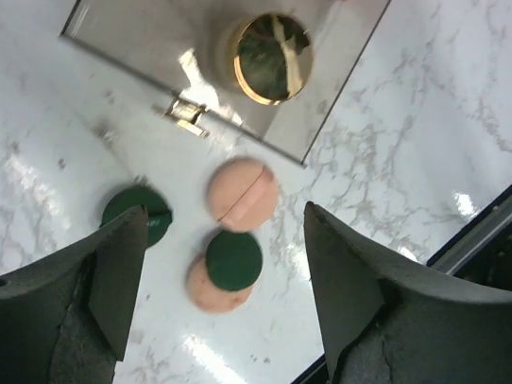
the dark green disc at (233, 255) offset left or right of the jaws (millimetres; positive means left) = -5
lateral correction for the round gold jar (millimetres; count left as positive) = -25
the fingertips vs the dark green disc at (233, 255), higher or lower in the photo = higher
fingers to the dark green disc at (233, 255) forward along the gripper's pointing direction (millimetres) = 55
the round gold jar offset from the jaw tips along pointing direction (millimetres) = 118
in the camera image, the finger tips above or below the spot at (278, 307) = above
